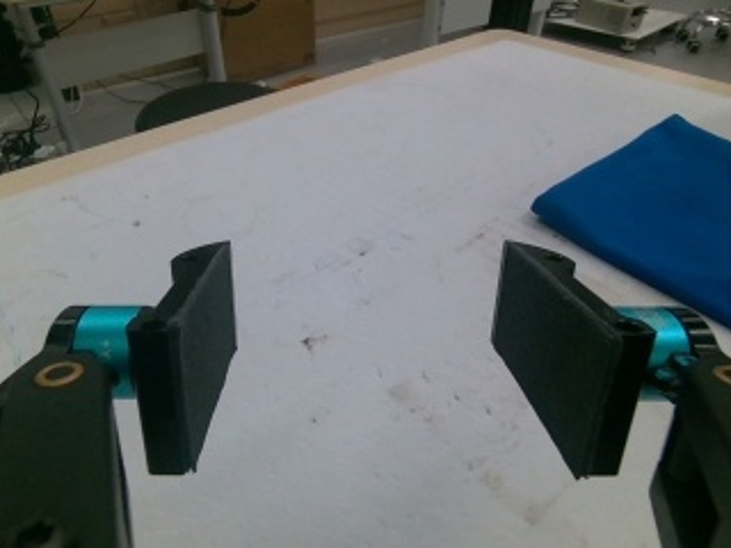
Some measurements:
The distance separating the surface at (547, 26) and the surface at (327, 30) is roughly 1180 millimetres.
The camera sees the surface at (547, 26) at a depth of 2742 millimetres.
Measured from the camera, the farther of the surface at (364, 124) and the surface at (138, 174) is the surface at (364, 124).
From the viewpoint of this photo, the surface at (113, 224) is 312 millimetres away.
In this image, the depth of the surface at (327, 30) is roughly 2598 millimetres.
Out of the surface at (247, 76) and the surface at (585, 448), closest to the camera is the surface at (585, 448).
